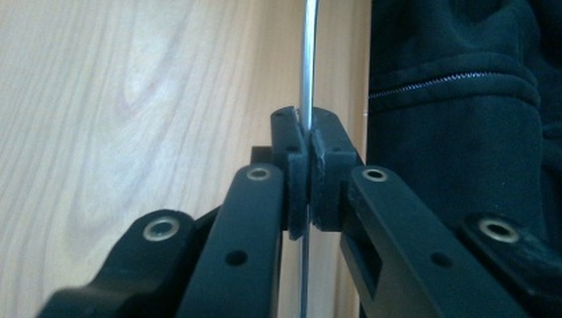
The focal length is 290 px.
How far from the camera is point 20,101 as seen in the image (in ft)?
0.522

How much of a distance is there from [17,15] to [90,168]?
0.348 ft

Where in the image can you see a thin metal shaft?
(306, 60)

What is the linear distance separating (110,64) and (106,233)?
10.0 centimetres

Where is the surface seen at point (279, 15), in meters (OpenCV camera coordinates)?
(-0.002, -0.101, 0.200)

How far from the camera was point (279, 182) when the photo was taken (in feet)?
0.233

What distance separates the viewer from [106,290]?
0.043 metres

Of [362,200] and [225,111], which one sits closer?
[362,200]

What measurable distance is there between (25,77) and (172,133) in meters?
0.088

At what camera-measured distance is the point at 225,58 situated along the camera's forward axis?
0.186 metres

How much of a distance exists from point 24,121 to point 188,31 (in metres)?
0.106

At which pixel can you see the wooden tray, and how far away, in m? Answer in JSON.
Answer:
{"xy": [133, 100], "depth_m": 0.169}

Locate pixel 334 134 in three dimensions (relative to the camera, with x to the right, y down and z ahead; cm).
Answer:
(1.6, -0.7, 8.5)

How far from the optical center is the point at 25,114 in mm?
158

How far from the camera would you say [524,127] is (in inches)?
6.43

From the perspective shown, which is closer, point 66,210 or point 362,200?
point 362,200

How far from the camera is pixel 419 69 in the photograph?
0.188m

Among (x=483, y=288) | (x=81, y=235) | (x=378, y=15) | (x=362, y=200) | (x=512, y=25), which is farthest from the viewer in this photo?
(x=378, y=15)

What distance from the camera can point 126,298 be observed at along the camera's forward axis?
0.043m
